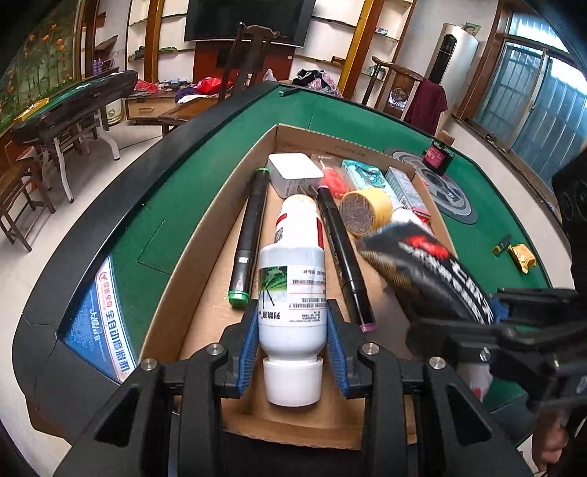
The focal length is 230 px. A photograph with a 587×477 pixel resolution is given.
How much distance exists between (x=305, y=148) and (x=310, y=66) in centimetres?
219.5

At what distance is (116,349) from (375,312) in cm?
18.5

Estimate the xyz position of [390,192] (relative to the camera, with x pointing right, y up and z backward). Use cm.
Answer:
(11.1, 6.2, -23.6)

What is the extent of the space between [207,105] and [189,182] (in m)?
1.258

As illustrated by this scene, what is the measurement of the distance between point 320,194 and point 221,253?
109mm

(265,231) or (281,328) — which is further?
(265,231)

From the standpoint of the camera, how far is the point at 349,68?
1.594 metres

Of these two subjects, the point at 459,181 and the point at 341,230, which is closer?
the point at 341,230

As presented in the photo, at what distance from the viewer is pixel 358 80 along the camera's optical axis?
1700 millimetres

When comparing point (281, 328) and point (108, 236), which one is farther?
point (108, 236)

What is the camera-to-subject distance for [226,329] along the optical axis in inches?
3.63

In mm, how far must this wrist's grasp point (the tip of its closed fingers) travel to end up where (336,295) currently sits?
43

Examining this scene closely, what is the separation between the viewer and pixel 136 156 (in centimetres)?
146.2

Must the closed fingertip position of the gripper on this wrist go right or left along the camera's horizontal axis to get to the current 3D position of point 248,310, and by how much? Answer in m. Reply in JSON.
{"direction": "left", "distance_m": 0.022}

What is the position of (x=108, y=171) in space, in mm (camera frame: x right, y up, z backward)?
(-1498, 617, -1293)

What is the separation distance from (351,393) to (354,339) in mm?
25

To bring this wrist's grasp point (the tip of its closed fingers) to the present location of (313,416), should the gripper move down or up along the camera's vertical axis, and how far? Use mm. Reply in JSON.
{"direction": "down", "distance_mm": 63}

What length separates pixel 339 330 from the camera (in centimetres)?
9.2

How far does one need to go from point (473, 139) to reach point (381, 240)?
6.868ft

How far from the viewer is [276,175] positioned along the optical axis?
21.0 cm

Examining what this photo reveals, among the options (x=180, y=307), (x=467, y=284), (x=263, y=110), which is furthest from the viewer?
(x=263, y=110)

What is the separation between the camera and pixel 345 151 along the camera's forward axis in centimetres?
26.9

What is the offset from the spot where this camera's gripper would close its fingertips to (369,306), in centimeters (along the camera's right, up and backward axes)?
(5.2, -0.5, -1.3)

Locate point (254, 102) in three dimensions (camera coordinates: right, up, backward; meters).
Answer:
(-0.086, 0.318, -0.418)

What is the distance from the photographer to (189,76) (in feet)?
5.902

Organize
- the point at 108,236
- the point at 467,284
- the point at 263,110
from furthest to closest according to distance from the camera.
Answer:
1. the point at 263,110
2. the point at 108,236
3. the point at 467,284

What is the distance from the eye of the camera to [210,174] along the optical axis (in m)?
0.226
